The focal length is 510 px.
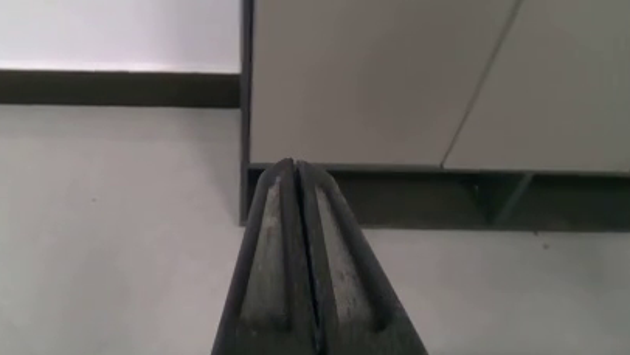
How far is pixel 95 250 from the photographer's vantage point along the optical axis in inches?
20.68

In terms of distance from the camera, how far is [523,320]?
0.55 meters

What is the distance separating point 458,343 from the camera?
0.52 meters

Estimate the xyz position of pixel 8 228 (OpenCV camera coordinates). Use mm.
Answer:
(-340, 57, 525)

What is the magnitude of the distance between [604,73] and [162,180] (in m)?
0.46

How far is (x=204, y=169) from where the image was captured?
62.4 centimetres

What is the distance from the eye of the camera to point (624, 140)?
52.0cm

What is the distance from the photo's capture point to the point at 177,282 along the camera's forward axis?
0.52 meters

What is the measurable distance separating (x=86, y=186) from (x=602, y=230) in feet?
2.06

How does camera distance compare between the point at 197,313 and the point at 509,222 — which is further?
the point at 509,222

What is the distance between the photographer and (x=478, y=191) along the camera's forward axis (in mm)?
644

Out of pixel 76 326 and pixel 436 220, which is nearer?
pixel 76 326

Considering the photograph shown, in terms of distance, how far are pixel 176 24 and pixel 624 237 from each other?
1.974 ft

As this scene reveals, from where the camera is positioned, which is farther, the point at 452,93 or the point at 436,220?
the point at 436,220

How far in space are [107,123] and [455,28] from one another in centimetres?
45.6

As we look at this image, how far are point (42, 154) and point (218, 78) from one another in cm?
24.4

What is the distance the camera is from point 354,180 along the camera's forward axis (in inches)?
24.87

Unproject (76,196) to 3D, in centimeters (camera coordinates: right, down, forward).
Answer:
(-28.0, 2.2, 56.8)

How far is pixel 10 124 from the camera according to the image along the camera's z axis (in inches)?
24.68

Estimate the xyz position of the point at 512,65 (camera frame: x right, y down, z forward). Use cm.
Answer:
(16.1, -9.1, 43.8)

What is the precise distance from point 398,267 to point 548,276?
0.17 m
